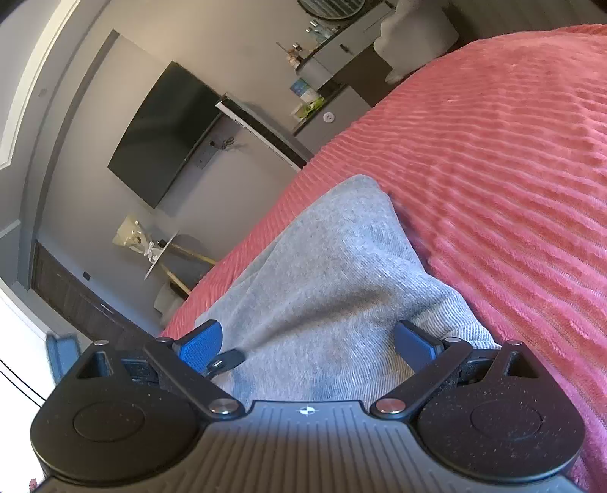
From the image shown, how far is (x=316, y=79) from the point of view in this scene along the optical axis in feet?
4.31

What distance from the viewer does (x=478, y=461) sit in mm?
34

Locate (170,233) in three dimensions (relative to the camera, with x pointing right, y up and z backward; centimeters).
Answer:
(-113.0, 16.9, -210.4)

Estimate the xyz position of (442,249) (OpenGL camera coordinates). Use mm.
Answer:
(98, 4, -191)

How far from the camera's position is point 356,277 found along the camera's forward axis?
0.538 feet

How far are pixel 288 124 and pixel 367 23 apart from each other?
0.83 meters

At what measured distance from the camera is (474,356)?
0.254ft

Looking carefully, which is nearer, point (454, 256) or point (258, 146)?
point (454, 256)

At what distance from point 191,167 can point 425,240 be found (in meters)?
2.02

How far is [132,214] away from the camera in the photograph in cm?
195.2

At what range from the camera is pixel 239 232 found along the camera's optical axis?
6.998 ft

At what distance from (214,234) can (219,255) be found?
0.642ft

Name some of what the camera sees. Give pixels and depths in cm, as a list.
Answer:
- bedspread (493, 151): 19.6 cm
- pants (323, 273): 17.7 cm
- TV (163, 132): 162.7 cm

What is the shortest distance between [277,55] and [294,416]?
1909 mm

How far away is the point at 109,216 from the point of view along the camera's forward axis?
193.9cm

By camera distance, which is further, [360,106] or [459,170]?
[360,106]

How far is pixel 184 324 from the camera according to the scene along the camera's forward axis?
67.0 cm

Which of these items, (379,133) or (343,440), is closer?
(343,440)
